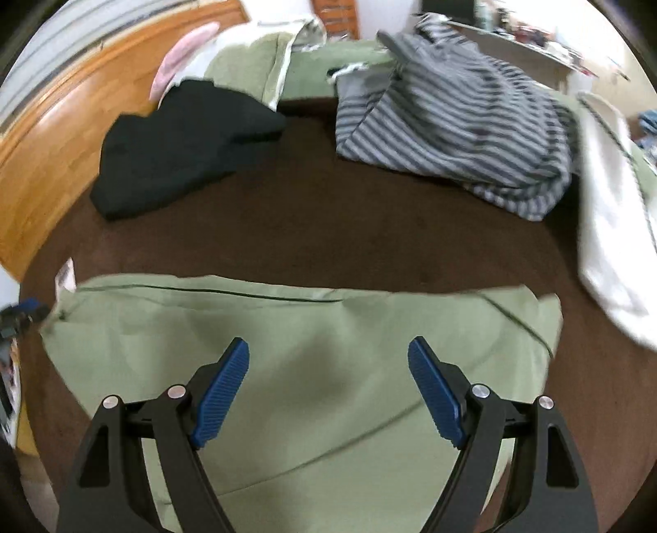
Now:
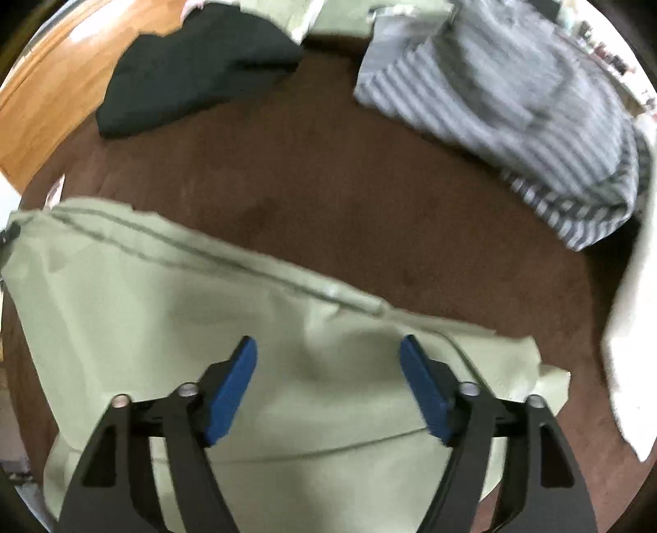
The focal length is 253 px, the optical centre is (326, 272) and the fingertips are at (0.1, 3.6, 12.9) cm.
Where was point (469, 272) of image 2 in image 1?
[463, 261]
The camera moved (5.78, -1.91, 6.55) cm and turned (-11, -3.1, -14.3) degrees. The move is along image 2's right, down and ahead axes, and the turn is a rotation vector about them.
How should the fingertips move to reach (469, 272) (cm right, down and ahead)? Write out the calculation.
Same point in image 1: (463, 261)
Lens distortion: too large to triangulate
Depth ≈ 17.7 cm
Right of the camera ≈ 11.3 cm
Down from the camera ≈ 0.0 cm
Offset = (right, down, depth) − fingertips = (11.3, 0.0, 17.7) − (0.1, 3.6, 12.9) = (11.2, -3.6, 4.8) cm
Is that point where the fingertips would close? no
